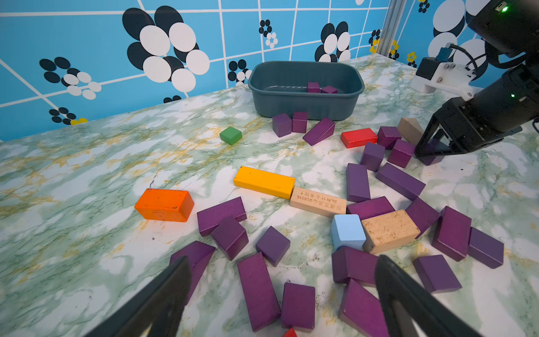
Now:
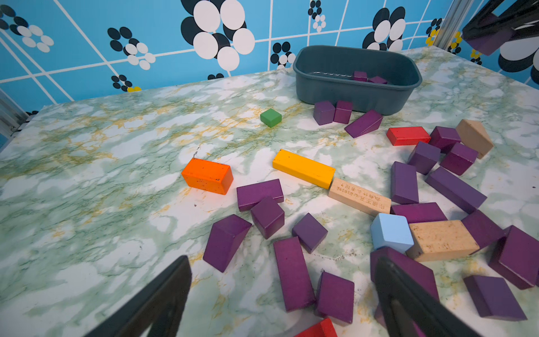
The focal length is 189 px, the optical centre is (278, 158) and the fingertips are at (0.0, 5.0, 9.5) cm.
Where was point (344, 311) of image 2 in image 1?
[306, 317]
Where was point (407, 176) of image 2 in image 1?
[359, 176]
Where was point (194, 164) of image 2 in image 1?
[148, 196]
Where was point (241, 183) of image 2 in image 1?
[203, 207]
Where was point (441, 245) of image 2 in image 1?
[389, 235]
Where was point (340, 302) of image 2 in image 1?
[302, 309]
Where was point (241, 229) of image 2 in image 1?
[203, 255]
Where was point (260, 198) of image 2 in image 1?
[221, 220]
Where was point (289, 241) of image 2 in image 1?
[253, 259]
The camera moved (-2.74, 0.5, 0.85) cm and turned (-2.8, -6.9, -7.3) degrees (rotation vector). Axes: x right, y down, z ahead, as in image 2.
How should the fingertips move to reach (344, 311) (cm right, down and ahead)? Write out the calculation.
Match in image 1: (306, 317)
Lens distortion: small
Without the rotation = (306, 317) rotated by (2.8, 6.9, 7.3) degrees = (308, 308)
Shift in x = 308 − 344 = -36 px
Pixels from centre = 308 − 278 = 30 px
Depth = (focal length × move right − pixels from centre × move ahead) ÷ shift = (189 × (-2.74) − 30 × 0.85) ÷ (-36) = (-517.86 − 25.5) ÷ (-36) = -543.36 ÷ (-36) = 15.1 cm
Right of the camera ≈ 5.3 cm
Down from the camera ≈ 11.5 cm
Offset = (right, down, depth) − fingertips = (5.3, 11.5, 15.1) − (0.0, 5.0, 9.5) = (5.3, 6.5, 5.6) cm
If I closed now, would that point be between the fingertips? no
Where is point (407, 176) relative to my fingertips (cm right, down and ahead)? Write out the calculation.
Match in image 1: (359, 176)
Lens distortion: small
Without the rotation = (359, 176) rotated by (2.8, 6.9, 7.3) degrees = (384, 180)
Shift in x = 384 − 407 = -23 px
Pixels from centre = 384 − 278 = 106 px
Depth = (focal length × move right − pixels from centre × move ahead) ÷ shift = (189 × (-2.74) − 106 × 0.85) ÷ (-23) = (-517.86 − 90.1) ÷ (-23) = -607.96 ÷ (-23) = 26.4 cm
Right of the camera ≈ 17.9 cm
Down from the camera ≈ 2.4 cm
Offset = (right, down, depth) − fingertips = (17.9, 2.4, 26.4) − (0.0, 5.0, 9.5) = (17.9, -2.6, 16.9) cm
If I closed now, would that point be between the fingertips? no
